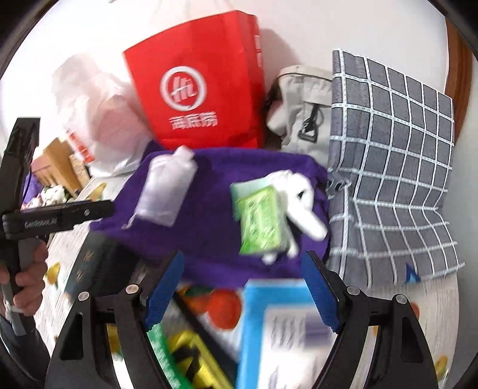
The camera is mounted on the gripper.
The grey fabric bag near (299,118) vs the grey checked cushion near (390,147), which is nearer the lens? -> grey checked cushion
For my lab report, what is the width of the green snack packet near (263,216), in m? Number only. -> 0.054
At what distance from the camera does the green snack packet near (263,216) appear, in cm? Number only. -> 20.3
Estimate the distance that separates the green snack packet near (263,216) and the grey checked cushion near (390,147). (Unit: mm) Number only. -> 204
